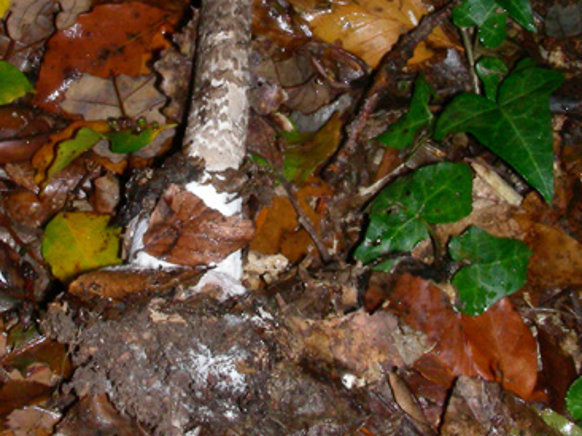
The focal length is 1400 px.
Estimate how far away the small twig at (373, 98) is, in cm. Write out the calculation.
Edges: (445, 3), (325, 181)
Real size ≈ 8.6 cm
Size in pixels = √((445 − 325)² + (181 − 3)²) = 215 px
Depth = focal length × real size ÷ size in pixels = 1400 × 8.6 ÷ 215 = 56.0 cm
